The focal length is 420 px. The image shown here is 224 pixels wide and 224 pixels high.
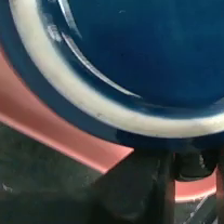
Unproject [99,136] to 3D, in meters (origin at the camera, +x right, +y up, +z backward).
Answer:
(-0.003, -0.006, -0.101)

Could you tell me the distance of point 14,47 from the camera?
0.303ft

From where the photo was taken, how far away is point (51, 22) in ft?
0.291

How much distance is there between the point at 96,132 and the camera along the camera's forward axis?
10.0cm

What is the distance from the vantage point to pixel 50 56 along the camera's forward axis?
0.091 meters

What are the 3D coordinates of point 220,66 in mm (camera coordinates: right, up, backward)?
(24, 10, -91)

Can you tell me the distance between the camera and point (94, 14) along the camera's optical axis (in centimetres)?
8.9

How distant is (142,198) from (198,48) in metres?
0.034

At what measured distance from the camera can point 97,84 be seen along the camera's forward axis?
0.093 meters

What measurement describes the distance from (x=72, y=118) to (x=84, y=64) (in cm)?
1.3

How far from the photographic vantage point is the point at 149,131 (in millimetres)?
97

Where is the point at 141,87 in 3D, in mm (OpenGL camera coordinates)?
(6, 6, -94)

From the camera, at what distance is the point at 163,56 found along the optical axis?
0.091 m

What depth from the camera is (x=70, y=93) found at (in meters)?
0.094

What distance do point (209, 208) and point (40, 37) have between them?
0.156 metres
